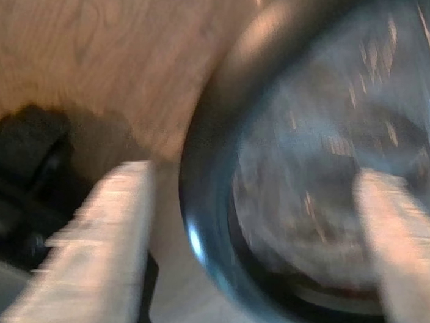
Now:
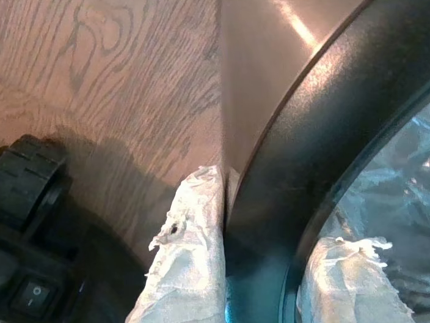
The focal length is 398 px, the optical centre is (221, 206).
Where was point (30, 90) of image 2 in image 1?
[36, 61]
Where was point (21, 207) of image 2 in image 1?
[26, 168]
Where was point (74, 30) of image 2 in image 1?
[79, 5]
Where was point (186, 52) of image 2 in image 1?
[183, 28]
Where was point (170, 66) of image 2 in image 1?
[168, 42]
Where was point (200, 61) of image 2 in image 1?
[197, 38]
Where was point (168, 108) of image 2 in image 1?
[166, 82]
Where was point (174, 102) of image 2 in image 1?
[171, 76]
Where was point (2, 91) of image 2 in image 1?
[9, 62]
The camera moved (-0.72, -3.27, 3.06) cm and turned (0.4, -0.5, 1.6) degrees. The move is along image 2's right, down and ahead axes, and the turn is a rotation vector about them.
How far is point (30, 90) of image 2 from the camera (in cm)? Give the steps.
In image 1: (36, 61)
Lens distortion: small
With the camera's turn undone = (36, 61) rotated by (-0.4, 0.5, -1.6) degrees = (37, 70)
Disparity in y = 70 - 90 = -20 px
Pixels from centre = 70 - 206 = -136 px
Depth = (focal length × move down - pixels from centre × move ahead) / disparity = (398 × (-3.27) - (-136) × 3.06) / (-20) = (-1301.46 - (-416.16)) / (-20) = -885.3 / (-20) = 44.3 cm
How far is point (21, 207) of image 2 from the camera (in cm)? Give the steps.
In image 1: (26, 168)
Lens distortion: small
With the camera's turn undone = (26, 168) rotated by (-0.4, 0.5, -1.6) degrees = (29, 176)
Disparity in y = 176 - 207 = -31 px
Pixels from centre = 176 - 206 = -30 px
Depth = (focal length × move down - pixels from centre × move ahead) / disparity = (398 × (-3.27) - (-30) × 3.06) / (-31) = (-1301.46 - (-91.8)) / (-31) = -1209.66 / (-31) = 39.0 cm
